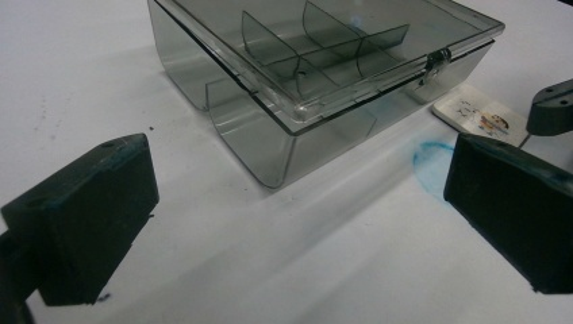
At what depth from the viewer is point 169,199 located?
13.0 cm

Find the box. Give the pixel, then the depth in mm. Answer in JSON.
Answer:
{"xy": [325, 74], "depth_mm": 201}

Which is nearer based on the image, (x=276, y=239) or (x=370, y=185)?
(x=276, y=239)

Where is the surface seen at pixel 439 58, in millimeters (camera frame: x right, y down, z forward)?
(76, -52, 145)

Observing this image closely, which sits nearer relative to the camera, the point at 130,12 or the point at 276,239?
the point at 276,239

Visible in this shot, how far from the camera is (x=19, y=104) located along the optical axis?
14.8cm

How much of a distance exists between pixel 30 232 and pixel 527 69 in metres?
0.377

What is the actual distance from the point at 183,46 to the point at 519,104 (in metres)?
0.258

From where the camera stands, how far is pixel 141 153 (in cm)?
7.4

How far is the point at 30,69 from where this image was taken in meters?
0.165

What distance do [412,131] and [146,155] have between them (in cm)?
16.5

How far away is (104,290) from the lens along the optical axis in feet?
0.337

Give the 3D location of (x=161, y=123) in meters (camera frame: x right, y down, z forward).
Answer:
(-0.067, -0.021, 0.157)

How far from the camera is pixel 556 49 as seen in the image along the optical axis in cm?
33.0

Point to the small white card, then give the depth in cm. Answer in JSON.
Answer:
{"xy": [481, 115], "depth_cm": 20.7}

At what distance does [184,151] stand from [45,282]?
98 mm

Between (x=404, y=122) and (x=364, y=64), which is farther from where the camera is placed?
(x=364, y=64)

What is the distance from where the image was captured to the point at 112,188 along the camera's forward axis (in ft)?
0.210

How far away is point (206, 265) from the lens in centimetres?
11.5
